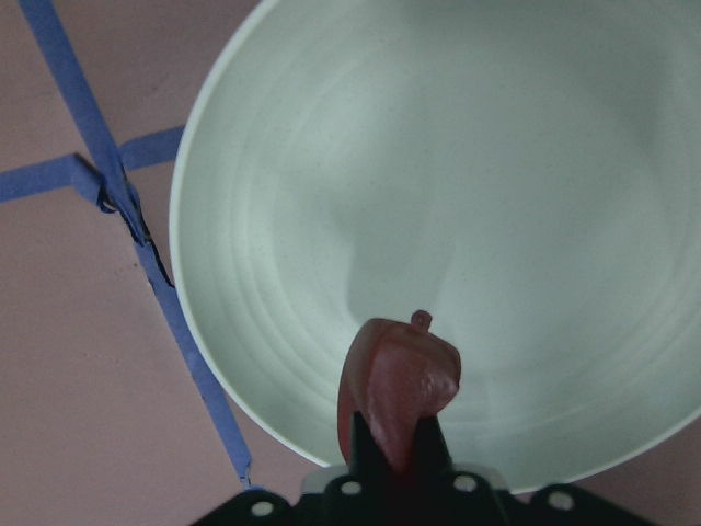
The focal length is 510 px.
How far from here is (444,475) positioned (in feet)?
0.39

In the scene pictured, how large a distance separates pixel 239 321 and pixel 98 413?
9.5 centimetres

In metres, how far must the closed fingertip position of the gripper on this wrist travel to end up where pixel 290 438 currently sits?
0.04

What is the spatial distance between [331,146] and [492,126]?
0.05m

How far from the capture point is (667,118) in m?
0.15

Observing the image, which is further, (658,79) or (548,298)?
(548,298)

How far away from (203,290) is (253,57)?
0.243 ft

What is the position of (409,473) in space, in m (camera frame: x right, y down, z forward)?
(0.014, 0.053, 0.128)

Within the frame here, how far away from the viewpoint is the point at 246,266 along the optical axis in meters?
0.17

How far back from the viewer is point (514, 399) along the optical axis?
20.4 cm

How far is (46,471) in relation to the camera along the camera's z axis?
0.778 ft

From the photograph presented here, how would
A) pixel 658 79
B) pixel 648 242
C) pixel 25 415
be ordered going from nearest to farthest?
pixel 658 79, pixel 648 242, pixel 25 415

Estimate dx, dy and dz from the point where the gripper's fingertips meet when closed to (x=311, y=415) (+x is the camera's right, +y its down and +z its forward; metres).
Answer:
(-0.028, 0.000, 0.034)

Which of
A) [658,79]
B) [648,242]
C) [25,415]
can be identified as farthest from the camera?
[25,415]

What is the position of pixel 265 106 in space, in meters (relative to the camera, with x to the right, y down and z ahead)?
(-0.026, -0.046, 0.149)

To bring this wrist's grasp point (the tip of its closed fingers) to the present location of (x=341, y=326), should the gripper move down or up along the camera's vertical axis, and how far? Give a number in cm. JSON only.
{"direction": "up", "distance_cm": 3.4}

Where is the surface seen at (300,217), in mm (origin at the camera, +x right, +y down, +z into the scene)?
(-18, -16, 172)

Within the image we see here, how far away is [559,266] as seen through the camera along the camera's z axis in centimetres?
18.1

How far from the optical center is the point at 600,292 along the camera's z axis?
0.605ft

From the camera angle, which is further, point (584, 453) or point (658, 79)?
point (584, 453)

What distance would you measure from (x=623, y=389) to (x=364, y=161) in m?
0.13

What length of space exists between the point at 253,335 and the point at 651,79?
15.1 cm

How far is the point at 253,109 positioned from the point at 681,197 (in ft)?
0.46

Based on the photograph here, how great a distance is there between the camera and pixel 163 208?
180 mm

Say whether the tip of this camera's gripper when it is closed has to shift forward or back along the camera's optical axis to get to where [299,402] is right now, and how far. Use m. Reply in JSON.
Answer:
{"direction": "forward", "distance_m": 0.032}

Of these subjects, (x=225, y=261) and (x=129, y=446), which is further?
(x=129, y=446)

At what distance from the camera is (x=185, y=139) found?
138mm
